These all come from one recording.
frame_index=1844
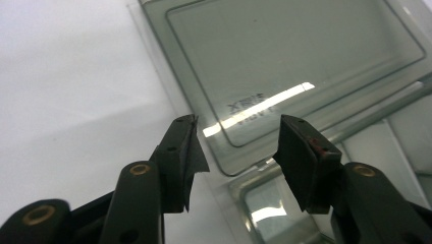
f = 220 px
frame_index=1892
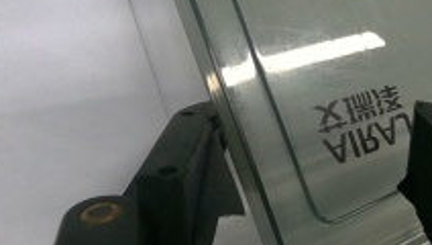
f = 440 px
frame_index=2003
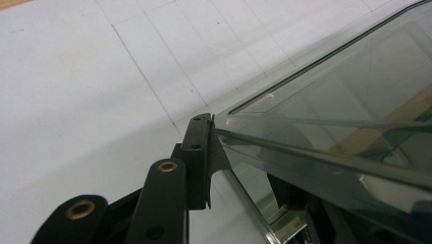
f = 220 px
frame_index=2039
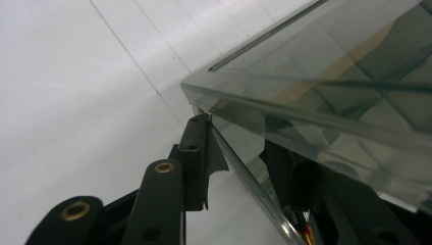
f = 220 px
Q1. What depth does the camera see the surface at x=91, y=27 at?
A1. About 0.173 m.

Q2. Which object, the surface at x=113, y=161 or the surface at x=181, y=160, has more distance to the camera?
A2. The surface at x=113, y=161.

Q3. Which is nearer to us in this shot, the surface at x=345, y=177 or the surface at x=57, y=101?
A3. The surface at x=345, y=177.

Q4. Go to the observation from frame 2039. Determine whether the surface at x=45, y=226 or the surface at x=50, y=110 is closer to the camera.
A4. The surface at x=45, y=226.

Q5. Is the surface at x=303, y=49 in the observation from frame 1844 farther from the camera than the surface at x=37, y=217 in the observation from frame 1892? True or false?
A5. True.

